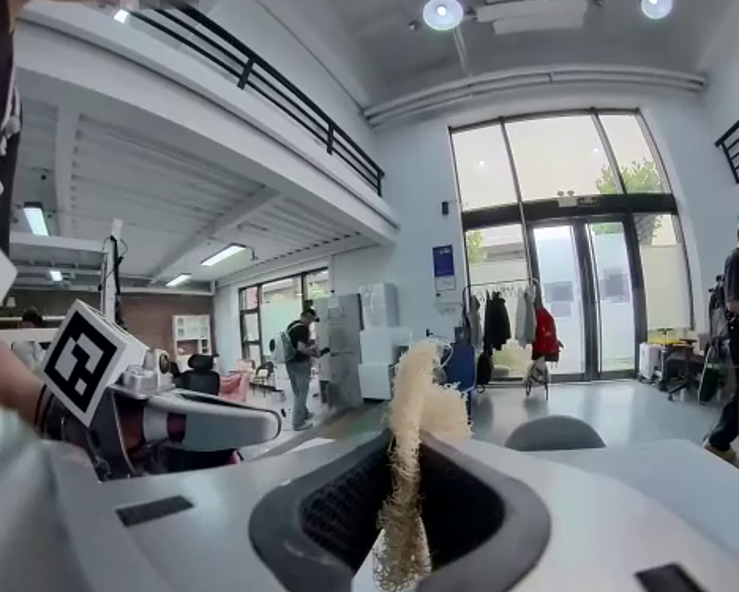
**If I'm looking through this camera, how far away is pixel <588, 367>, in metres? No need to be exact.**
It's about 2.4 metres away.

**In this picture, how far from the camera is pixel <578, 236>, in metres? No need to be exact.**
It's about 2.7 metres away.

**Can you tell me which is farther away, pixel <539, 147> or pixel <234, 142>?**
Pixel <539, 147> is deeper.

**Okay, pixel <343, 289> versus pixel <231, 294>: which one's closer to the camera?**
Closer: pixel <343, 289>

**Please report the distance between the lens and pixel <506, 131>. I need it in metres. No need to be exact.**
Depth: 3.3 metres.

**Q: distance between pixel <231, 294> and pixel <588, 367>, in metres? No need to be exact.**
Somewhere around 7.2 metres.

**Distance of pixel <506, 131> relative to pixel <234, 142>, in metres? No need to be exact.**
roughly 4.2 metres

